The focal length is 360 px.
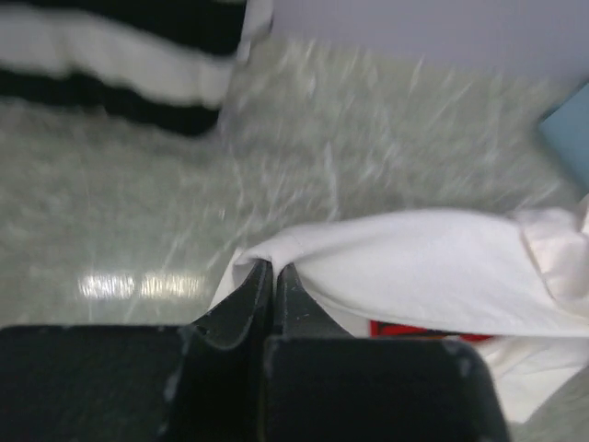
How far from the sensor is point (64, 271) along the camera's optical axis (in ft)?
1.25

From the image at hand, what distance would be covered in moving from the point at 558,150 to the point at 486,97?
0.14 metres

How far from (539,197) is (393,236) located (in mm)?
476

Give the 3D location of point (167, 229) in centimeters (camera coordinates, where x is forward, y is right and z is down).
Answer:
(41.6, -14.5, 0.7)

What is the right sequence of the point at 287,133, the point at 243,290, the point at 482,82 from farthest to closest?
the point at 482,82
the point at 287,133
the point at 243,290

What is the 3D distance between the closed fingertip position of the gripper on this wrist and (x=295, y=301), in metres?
0.05

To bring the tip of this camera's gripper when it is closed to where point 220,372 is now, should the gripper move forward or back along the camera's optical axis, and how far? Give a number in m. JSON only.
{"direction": "back", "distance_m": 0.102}

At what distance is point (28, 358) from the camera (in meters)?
0.03

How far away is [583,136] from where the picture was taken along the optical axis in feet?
1.88

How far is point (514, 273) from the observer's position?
226 millimetres

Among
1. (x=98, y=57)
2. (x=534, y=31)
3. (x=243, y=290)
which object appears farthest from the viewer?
(x=534, y=31)

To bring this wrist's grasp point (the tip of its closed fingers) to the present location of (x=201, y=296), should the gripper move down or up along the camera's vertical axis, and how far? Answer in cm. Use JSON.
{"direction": "down", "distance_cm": 6.4}

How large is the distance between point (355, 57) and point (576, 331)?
45.7cm

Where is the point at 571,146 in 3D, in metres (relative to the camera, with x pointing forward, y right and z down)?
(0.565, 0.442, -0.121)

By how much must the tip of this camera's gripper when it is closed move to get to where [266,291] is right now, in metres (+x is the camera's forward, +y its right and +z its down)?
(-0.043, -0.002, 0.002)

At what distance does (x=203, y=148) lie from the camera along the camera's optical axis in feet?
1.48

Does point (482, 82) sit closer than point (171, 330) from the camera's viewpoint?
No

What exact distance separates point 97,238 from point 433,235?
35.0 cm

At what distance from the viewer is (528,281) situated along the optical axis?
0.744 feet

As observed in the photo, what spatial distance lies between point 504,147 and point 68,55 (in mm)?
591

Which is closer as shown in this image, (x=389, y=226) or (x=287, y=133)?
(x=389, y=226)

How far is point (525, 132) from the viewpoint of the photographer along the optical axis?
589mm

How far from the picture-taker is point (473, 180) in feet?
1.76

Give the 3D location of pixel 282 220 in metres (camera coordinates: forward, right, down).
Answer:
(0.451, -0.013, -0.004)

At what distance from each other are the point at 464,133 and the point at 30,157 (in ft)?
1.92

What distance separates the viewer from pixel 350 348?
33mm

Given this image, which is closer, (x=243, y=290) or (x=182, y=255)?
(x=243, y=290)
